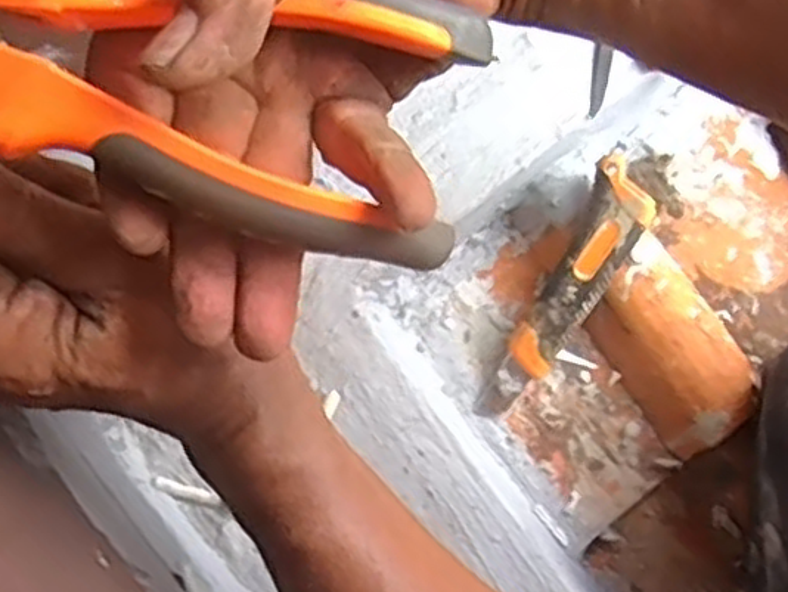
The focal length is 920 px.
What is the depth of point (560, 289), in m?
0.531
